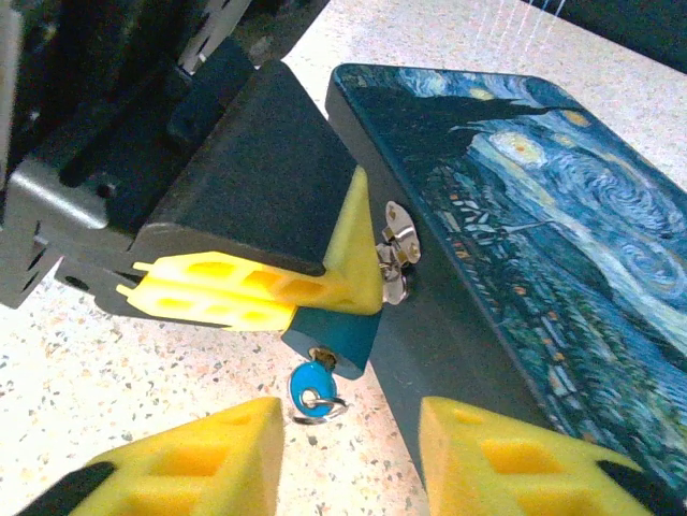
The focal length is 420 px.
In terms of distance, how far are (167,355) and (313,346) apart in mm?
98

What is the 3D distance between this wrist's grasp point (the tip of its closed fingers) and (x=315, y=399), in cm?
1.6

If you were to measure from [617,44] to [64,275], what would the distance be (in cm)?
56.3

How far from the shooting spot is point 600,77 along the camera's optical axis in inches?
15.67

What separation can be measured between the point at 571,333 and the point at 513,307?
0.056 feet

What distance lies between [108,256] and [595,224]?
0.149 metres

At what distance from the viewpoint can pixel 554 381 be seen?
0.103 meters

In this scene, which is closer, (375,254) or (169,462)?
(169,462)

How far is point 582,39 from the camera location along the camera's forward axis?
1.489ft

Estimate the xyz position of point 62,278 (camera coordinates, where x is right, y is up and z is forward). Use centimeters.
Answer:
(-6.9, -0.4, 10.2)

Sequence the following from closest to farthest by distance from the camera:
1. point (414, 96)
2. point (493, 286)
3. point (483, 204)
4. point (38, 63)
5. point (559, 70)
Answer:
point (38, 63) → point (493, 286) → point (483, 204) → point (414, 96) → point (559, 70)

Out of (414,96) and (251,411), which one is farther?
(414,96)

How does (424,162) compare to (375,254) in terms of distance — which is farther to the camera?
(424,162)

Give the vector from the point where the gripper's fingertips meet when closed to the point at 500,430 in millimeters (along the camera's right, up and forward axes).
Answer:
(26, 5, -20)

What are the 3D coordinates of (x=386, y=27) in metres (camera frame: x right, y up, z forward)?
(0.041, 0.232, 0.413)

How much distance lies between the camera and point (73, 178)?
0.234 ft

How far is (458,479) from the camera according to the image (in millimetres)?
65

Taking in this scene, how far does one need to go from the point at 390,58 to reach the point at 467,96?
0.216 m

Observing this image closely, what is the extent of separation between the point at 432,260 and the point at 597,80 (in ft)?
1.250

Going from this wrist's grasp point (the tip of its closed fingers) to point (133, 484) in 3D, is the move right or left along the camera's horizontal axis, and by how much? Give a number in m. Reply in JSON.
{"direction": "left", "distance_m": 0.032}

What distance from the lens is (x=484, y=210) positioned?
0.137 m

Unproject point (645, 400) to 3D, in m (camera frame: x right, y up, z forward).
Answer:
(0.076, -0.035, 0.105)

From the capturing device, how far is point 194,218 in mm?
76

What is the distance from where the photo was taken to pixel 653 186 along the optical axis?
16.7cm

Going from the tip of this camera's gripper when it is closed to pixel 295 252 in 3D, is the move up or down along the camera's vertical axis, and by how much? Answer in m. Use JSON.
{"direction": "up", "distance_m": 0.037}

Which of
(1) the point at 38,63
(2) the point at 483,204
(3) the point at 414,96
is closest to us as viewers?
(1) the point at 38,63

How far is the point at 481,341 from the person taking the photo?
0.373ft
